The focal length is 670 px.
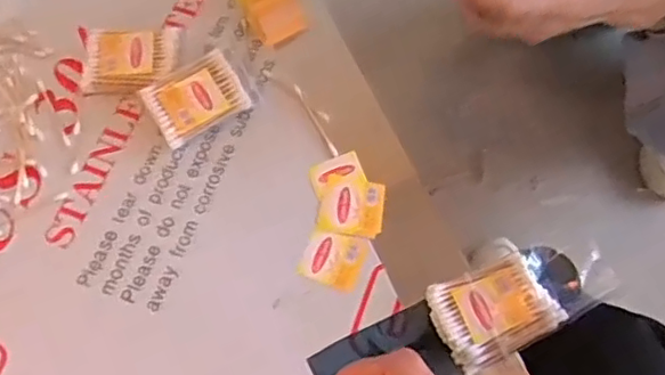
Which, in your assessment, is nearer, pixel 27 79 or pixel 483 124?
pixel 27 79

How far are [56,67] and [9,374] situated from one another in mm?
249

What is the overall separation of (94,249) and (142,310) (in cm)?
6.3

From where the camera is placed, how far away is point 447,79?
1263mm

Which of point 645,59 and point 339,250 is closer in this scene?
point 339,250

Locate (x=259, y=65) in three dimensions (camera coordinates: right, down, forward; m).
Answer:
(-0.061, -0.103, 0.568)

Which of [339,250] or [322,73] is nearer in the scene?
[339,250]

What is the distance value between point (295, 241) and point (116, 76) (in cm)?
19.7

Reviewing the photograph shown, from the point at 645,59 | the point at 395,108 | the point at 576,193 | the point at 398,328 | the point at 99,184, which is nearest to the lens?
the point at 398,328

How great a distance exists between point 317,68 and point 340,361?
0.24 metres

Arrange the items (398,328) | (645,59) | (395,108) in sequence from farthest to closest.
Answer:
(395,108) → (645,59) → (398,328)

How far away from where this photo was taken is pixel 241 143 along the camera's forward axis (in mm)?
542

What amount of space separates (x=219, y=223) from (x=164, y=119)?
0.308 ft

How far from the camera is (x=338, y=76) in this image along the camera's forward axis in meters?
0.55

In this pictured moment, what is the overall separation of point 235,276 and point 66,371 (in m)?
0.13

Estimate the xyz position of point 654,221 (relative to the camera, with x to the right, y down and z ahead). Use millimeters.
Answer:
(551, 59, 1124)

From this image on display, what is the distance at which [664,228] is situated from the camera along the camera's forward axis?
43.83 inches

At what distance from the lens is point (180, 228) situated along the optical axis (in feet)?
1.70

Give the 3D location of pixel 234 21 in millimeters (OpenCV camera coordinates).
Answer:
(-86, -146, 590)

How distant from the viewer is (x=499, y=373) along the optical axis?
0.46 meters

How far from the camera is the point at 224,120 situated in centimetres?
54.5

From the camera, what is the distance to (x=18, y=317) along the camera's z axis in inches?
19.81

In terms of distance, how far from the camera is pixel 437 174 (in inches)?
56.81
